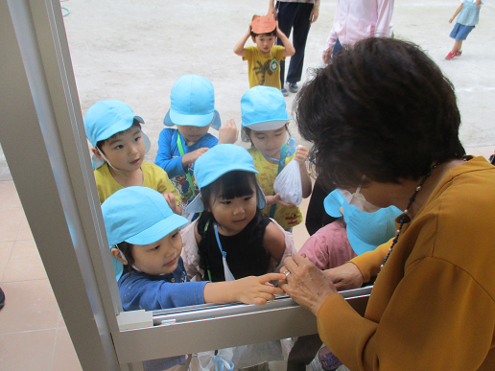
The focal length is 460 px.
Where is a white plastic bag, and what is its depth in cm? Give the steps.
Location: (290, 183)
Edge pixels: (290, 161), (290, 202)
Size in pixels = 202 - 161 = 41 px
Real size ≈ 13.7 cm
Distance = focal length * real size / size in pixels = 460 * 13.7 / 41 = 153.7 cm
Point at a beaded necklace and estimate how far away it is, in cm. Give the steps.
Location: (407, 211)
Edge pixels: (380, 270), (437, 162)
Size in pixels = sqrt((437 - 380)^2 + (270 - 162)^2) = 122 px
Real size ≈ 23.9 cm
Distance = focal length * real size / size in pixels = 460 * 23.9 / 122 = 90.1 cm
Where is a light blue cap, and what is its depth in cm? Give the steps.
Location: (137, 219)
Edge pixels: (106, 229), (170, 208)
Size in pixels = sqrt((170 - 106)^2 + (229 - 208)^2) = 67 px
Real size ≈ 16.2 cm
Distance = focal length * real size / size in pixels = 460 * 16.2 / 67 = 111.2 cm
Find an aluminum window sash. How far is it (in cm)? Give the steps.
Location: (223, 327)
Edge pixels: (115, 346), (366, 302)
Size in pixels = sqrt((366 - 115)^2 + (346 - 302)^2) = 255 px
Real size ≈ 55.5 cm
Distance = focal length * real size / size in pixels = 460 * 55.5 / 255 = 100.1 cm
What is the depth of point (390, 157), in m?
0.825
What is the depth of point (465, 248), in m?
0.723
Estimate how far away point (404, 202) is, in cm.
91.9
